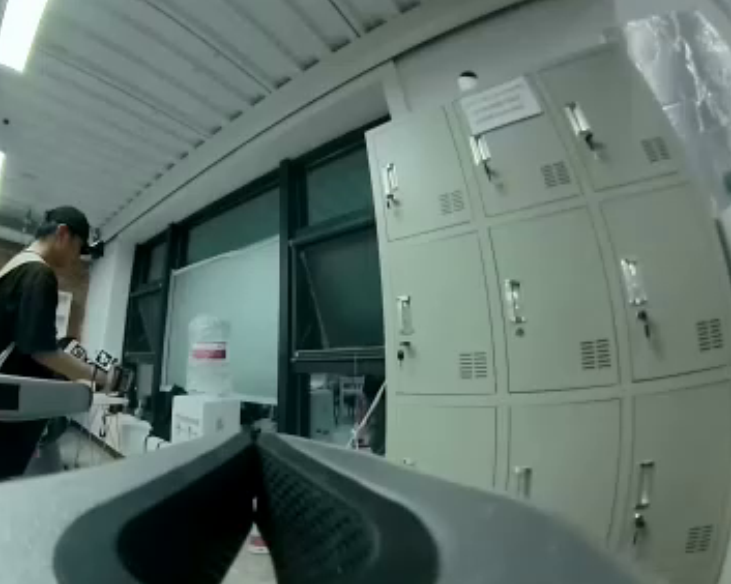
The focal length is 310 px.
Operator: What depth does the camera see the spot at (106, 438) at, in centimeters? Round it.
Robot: 244 centimeters
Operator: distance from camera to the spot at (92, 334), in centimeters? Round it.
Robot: 309 centimeters
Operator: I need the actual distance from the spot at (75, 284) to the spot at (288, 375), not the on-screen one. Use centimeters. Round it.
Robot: 394 centimeters
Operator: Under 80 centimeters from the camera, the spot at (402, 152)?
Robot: No
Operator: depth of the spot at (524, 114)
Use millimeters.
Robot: 873 millimeters
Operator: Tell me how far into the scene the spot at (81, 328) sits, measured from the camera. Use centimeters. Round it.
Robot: 324 centimeters
